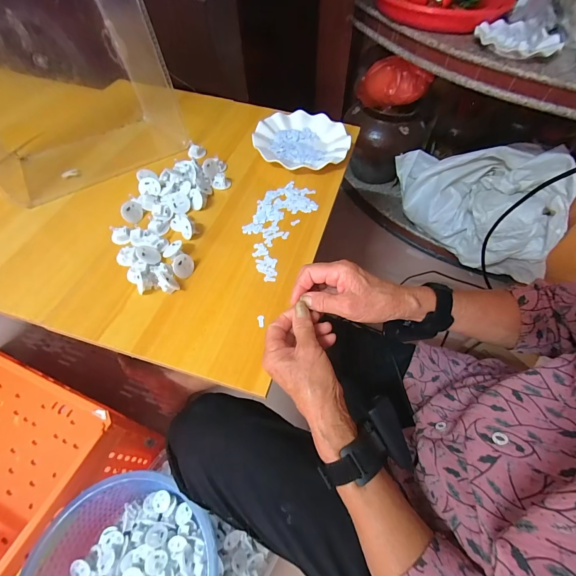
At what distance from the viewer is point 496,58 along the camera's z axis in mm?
655

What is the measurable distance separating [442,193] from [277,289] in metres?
0.79

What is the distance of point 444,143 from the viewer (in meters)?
1.18

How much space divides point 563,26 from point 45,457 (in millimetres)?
1639

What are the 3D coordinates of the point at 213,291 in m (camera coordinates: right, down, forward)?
(-0.101, 0.004, 0.427)

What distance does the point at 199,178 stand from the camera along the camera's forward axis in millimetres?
530

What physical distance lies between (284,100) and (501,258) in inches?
36.55

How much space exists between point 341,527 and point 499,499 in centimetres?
15.8

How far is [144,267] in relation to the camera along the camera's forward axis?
1.409 feet

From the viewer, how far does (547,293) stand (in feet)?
1.13

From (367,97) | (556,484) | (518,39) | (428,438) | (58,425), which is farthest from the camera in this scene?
(367,97)

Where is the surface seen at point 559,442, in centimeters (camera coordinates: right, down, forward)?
(23.4, 13.2, 24.7)

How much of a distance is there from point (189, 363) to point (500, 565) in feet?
1.11

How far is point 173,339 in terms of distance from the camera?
389 mm

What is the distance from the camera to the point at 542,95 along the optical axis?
2.082 feet

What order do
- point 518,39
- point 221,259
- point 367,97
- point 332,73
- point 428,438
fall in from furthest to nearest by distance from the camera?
point 332,73 → point 367,97 → point 518,39 → point 221,259 → point 428,438

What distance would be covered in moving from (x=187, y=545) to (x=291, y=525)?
30.0 cm

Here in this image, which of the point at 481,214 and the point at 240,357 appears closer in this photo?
the point at 240,357

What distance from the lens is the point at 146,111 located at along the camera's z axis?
2.144 feet

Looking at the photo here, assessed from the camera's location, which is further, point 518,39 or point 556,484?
point 518,39

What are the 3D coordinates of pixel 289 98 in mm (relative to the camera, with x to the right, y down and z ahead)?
(11, -692, 1127)

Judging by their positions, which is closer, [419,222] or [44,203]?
[44,203]

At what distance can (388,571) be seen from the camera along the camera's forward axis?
0.25m
